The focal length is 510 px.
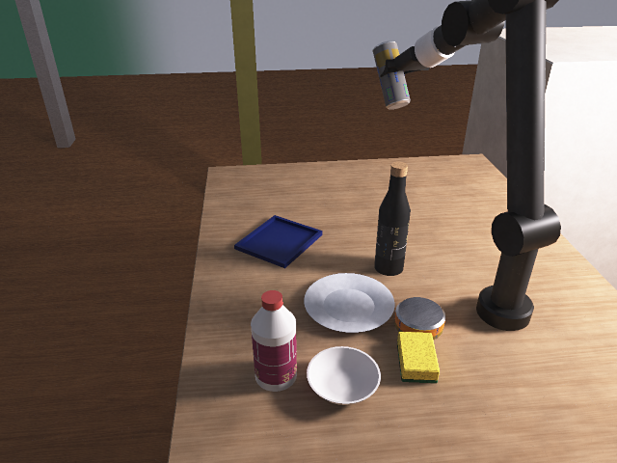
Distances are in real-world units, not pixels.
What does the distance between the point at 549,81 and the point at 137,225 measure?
6.551 feet

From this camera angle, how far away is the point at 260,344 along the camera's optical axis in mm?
730

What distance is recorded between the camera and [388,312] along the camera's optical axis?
35.86 inches

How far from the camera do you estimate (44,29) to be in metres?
3.174

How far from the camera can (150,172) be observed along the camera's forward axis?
3151mm

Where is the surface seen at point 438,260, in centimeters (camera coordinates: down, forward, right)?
(6.2, 106.6, 27.3)

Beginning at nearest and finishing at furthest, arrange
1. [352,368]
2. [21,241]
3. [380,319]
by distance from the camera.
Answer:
1. [352,368]
2. [380,319]
3. [21,241]

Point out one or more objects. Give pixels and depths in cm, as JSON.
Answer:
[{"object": "can", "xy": [392, 79], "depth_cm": 106.1}, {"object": "plate", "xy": [349, 302], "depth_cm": 94.7}]

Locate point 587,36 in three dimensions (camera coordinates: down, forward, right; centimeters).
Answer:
(-68.5, 177.3, 97.9)

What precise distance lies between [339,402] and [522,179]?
1.428ft

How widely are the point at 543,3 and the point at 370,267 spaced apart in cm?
55.6

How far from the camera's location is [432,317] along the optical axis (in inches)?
34.07

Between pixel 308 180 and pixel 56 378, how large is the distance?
115.5 cm

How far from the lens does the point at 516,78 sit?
74.1 centimetres

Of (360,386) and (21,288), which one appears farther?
(21,288)

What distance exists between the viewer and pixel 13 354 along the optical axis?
185.7 centimetres

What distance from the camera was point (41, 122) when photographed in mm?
3887

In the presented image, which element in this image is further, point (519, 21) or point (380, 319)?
point (380, 319)
